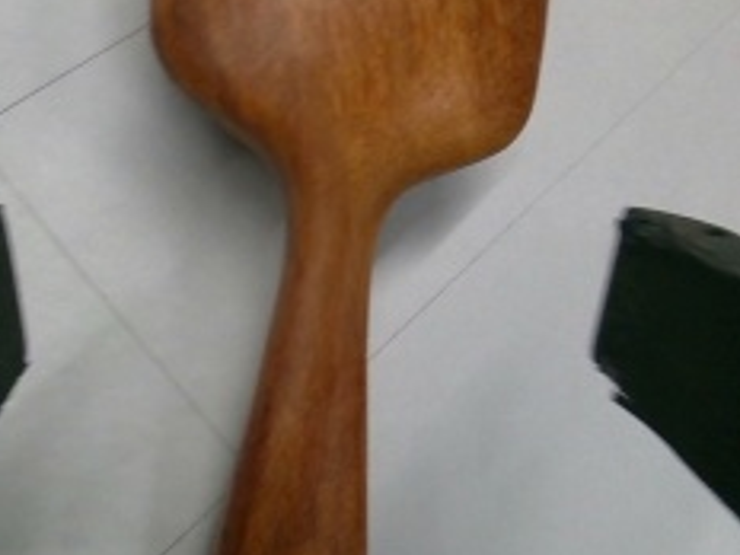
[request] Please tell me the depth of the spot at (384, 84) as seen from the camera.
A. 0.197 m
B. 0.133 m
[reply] B
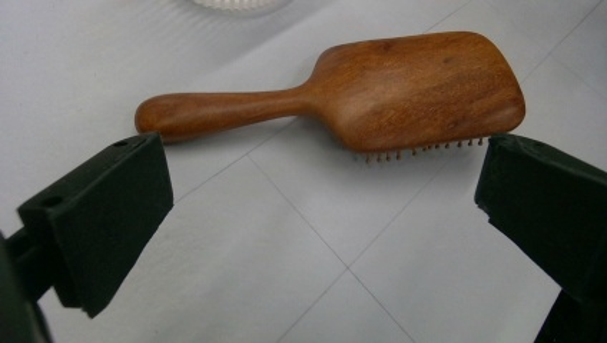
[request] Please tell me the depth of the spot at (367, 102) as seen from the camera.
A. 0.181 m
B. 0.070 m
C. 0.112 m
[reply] A
